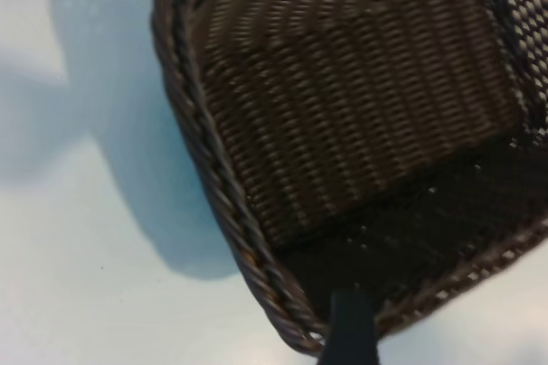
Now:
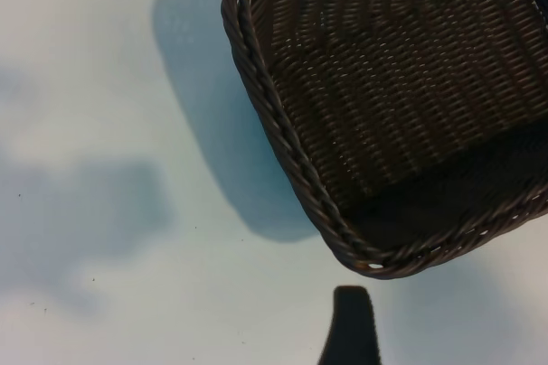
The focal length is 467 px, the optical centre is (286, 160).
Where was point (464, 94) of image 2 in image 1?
[411, 113]
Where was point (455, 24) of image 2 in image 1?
[407, 32]
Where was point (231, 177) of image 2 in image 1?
[150, 208]
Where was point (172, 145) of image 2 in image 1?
[73, 168]
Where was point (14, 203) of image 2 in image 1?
out of view
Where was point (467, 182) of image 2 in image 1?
[411, 221]
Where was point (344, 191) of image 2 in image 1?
[280, 224]
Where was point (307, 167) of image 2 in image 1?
[248, 235]
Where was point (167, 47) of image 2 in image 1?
[67, 39]
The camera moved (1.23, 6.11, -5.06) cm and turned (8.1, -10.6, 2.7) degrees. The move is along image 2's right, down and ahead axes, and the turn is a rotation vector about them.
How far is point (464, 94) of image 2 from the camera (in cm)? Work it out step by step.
Same point in image 1: (411, 113)
Lens distortion: small
With the camera's turn undone = (411, 113) rotated by (-8.1, 10.6, -2.7) degrees = (508, 170)
Parallax in y = 170 - 94 = 76 px
Pixels from centre = 170 - 160 = 10 px
Depth = (focal length × move down - pixels from centre × move ahead) / parallax = (467 × 6.11 - 10 × (-5.06)) / 76 = (2853.37 - (-50.6)) / 76 = 2903.97 / 76 = 38.2 cm
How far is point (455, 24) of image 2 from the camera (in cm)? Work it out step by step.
Same point in image 1: (407, 32)
Lens distortion: small
With the camera's turn undone = (407, 32) rotated by (-8.1, 10.6, -2.7) degrees = (495, 87)
Parallax in y = 87 - 24 = 63 px
Pixels from centre = 87 - 160 = -73 px
Depth = (focal length × move down - pixels from centre × move ahead) / parallax = (467 × 6.11 - (-73) × (-5.06)) / 63 = (2853.37 - 369.38) / 63 = 2483.99 / 63 = 39.4 cm
